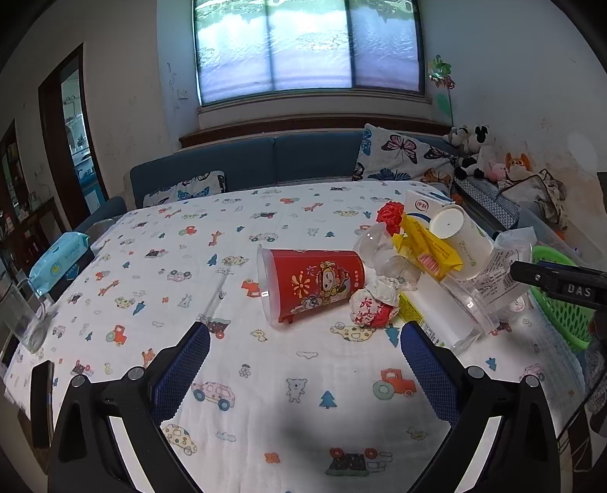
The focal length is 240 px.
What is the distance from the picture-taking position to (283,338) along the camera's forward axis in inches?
9.79

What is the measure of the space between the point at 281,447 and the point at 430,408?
142mm

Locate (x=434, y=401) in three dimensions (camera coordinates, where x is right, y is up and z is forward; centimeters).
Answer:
(5.1, -5.9, 6.6)

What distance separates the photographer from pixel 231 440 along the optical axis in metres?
0.151

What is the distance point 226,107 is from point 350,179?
129.5 cm

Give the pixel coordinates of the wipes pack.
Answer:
(59, 256)

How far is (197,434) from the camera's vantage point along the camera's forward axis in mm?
153

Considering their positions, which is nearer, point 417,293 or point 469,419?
point 469,419

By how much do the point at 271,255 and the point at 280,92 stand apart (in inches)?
76.63

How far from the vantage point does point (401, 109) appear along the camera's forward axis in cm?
169.1

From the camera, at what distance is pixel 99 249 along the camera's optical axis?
0.451 m

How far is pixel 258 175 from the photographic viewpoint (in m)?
1.316

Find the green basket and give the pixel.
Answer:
(562, 303)

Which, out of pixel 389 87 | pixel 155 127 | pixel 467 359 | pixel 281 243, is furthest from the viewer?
pixel 389 87

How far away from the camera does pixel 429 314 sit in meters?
0.254

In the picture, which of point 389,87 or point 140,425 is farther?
point 389,87

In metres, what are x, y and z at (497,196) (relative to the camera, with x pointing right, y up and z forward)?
(0.970, 0.263, 0.874)

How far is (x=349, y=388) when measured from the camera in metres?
0.194

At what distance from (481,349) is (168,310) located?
41.5 cm
